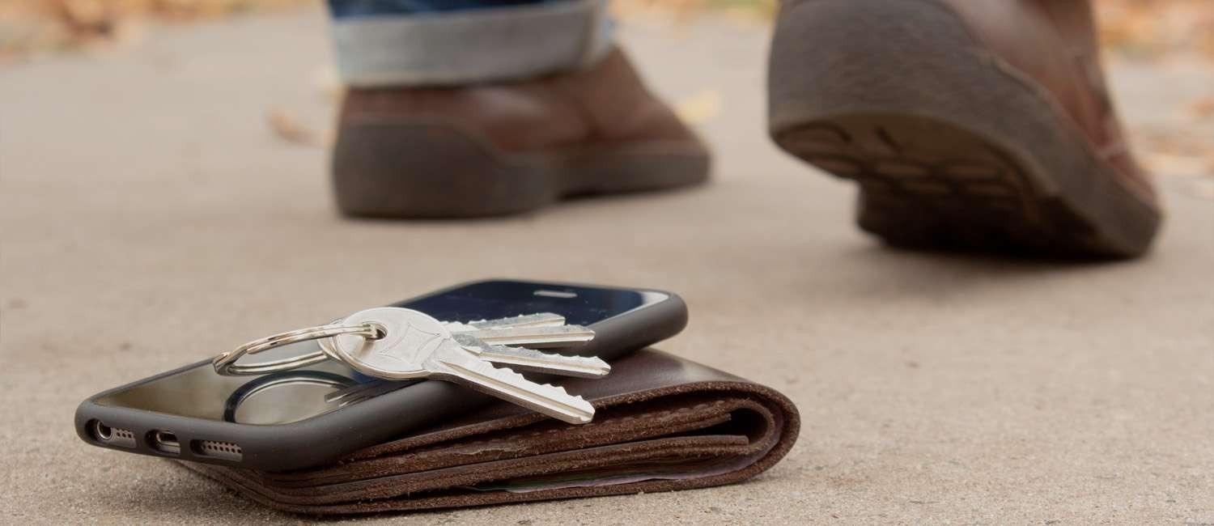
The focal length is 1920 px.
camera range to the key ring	13 inches
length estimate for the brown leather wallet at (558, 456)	4 inches
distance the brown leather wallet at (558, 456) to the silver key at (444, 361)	1 inch
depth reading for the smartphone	13 inches
